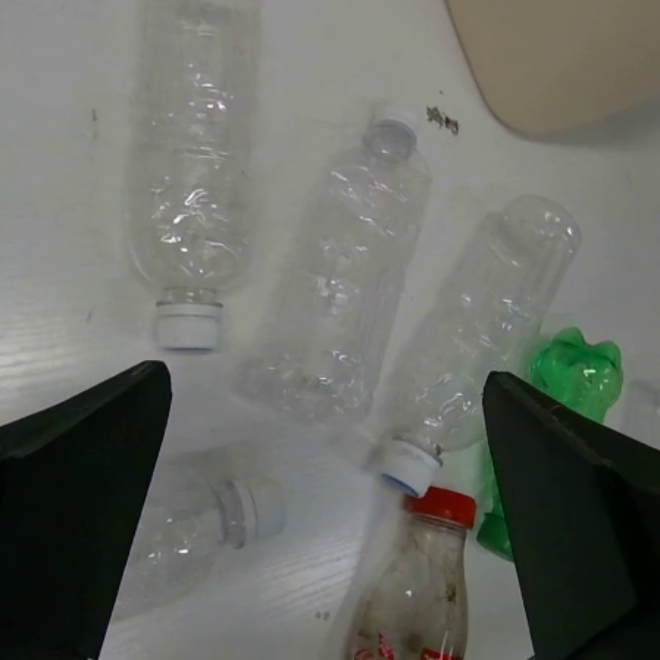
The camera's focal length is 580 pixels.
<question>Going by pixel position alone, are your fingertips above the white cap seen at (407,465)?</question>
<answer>yes</answer>
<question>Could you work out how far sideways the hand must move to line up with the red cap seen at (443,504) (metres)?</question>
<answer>right by 0.062 metres</answer>
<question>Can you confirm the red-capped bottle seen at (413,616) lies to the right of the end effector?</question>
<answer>yes</answer>
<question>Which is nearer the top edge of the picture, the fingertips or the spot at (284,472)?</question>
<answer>the fingertips</answer>
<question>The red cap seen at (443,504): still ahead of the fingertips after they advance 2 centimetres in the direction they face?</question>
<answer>yes</answer>
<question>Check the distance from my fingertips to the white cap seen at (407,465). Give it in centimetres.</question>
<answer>~19.2 centimetres</answer>
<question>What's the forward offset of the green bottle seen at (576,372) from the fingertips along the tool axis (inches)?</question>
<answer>~5.3 inches</answer>
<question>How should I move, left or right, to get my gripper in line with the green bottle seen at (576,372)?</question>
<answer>right</answer>
